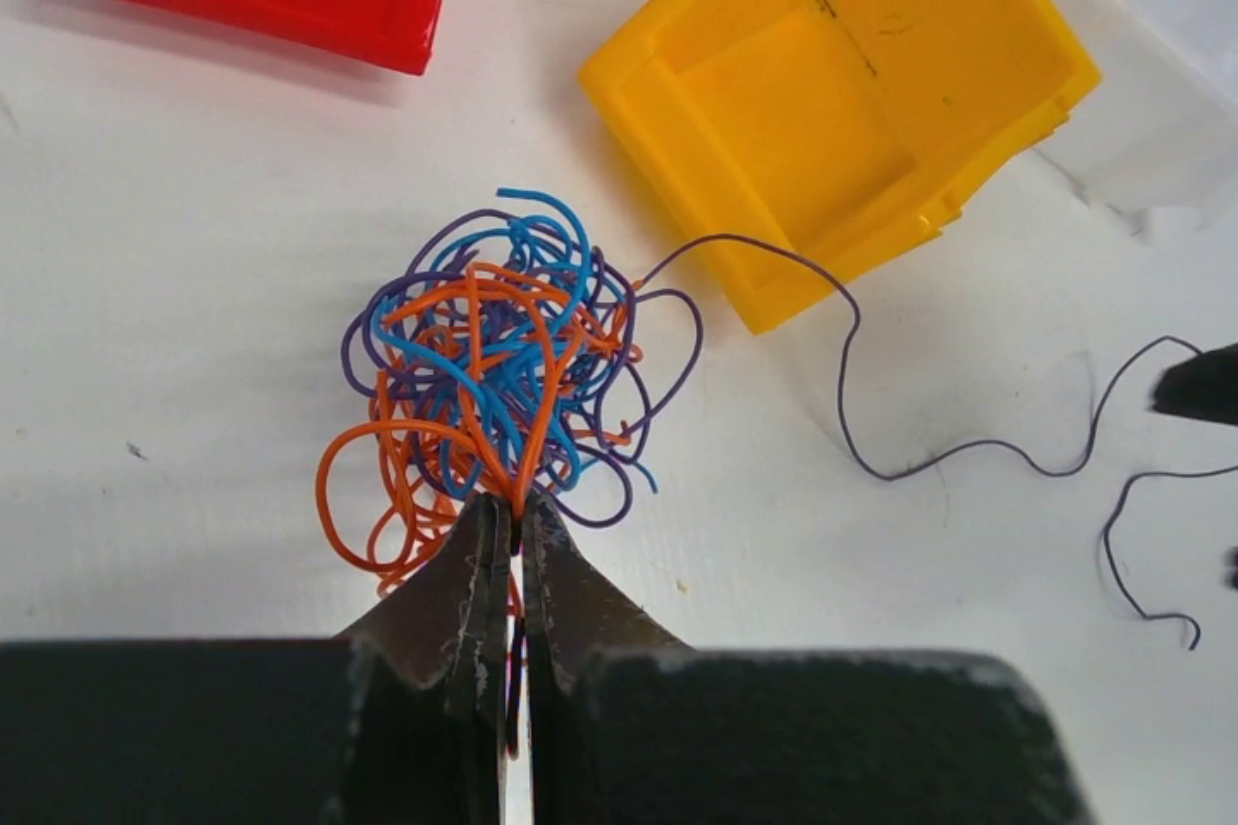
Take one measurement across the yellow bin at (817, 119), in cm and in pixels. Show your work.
Actual size ≈ 16.2 cm
Opposite edges: (619, 140), (1037, 140)
Apparent size = 1037 − 619 = 418 px
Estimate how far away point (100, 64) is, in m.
0.24
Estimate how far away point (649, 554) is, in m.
0.28
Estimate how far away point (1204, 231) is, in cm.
44.7
